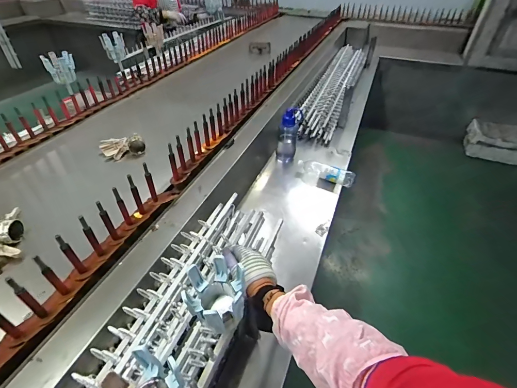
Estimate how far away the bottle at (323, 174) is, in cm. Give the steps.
Edge pixels: (301, 170), (355, 177)
Physical span ~ 23.6 cm
Span in the image = sqrt((355 - 301)**2 + (177 - 170)**2) = 54 px
Focal length ~ 290 px
Depth = focal length * physical span / span in the image = 290 * 23.6 / 54 = 126.7 cm
